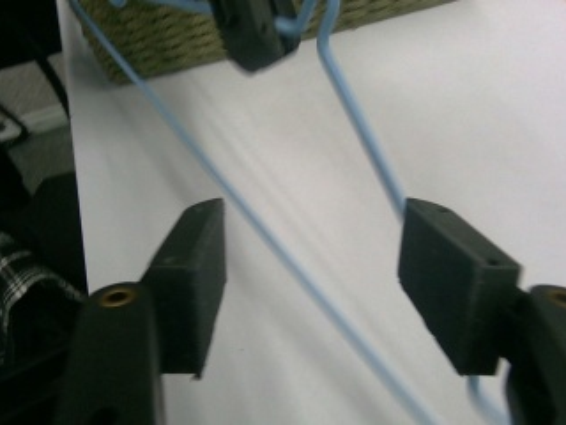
Question: I'm trying to figure out if the surface at (421,372) or the surface at (18,383) is closer to the camera. Which? Format: JSON
Answer: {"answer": "surface at (18,383)"}

Question: Tell me the distance from the camera to the surface at (241,390). Give it in mm. Format: JSON
Answer: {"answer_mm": 226}

Question: How far from the camera would you say the surface at (374,208) is? Give it in mm. Format: JSON
Answer: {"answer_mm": 280}

Question: Checking: how far is the surface at (241,390) from the surface at (421,372)? Give it in mm. Format: JSON
Answer: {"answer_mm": 107}

Question: I want to know how far the surface at (18,383) is from the surface at (285,229). Give it in mm. Format: JSON
Answer: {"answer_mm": 220}

Question: Along the viewing direction, how far away is the surface at (292,103)? Give it in mm. Format: JSON
Answer: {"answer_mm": 331}

